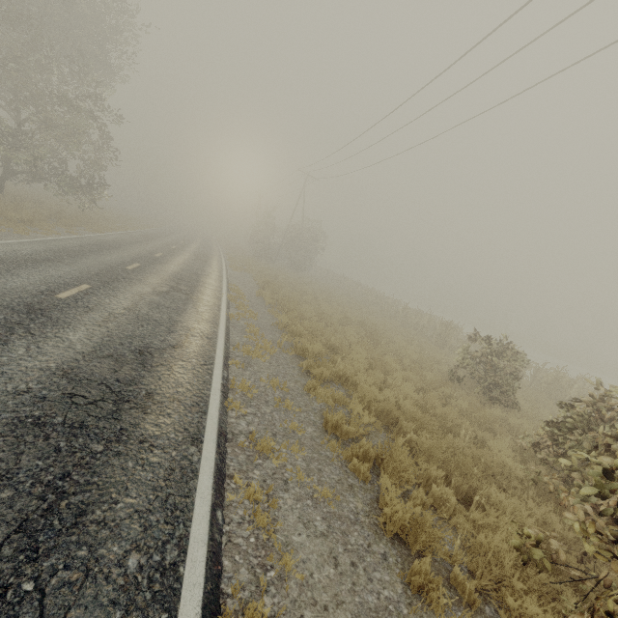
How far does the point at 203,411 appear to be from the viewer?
15.6ft

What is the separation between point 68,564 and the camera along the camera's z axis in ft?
7.59

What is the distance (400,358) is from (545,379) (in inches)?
287

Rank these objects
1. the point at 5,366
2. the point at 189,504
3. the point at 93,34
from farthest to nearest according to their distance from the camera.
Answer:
the point at 93,34, the point at 5,366, the point at 189,504

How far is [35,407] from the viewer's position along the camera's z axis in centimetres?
363

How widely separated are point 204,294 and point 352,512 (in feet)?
31.3

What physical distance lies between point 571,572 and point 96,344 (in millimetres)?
7735

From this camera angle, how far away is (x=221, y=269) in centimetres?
1984

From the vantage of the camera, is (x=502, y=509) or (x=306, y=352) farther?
(x=306, y=352)

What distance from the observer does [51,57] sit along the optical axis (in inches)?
596

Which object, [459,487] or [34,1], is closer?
[459,487]

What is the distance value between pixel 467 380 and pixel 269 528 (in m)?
10.5

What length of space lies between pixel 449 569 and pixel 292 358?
19.0 ft

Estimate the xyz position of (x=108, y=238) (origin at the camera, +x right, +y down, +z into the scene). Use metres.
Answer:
(-11.32, -4.01, 17.45)

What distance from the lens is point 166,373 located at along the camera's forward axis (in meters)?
5.40

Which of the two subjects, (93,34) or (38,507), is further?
(93,34)

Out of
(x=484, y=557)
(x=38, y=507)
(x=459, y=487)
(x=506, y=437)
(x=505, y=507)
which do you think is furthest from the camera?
(x=506, y=437)

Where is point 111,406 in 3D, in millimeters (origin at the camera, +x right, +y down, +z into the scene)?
(-2626, 1291, 4109)

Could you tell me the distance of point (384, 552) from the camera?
356 cm

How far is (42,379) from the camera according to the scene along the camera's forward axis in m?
4.13

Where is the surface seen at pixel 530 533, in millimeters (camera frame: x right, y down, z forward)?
(2551, 2584, 3557)

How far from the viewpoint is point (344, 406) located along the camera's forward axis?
6.91m
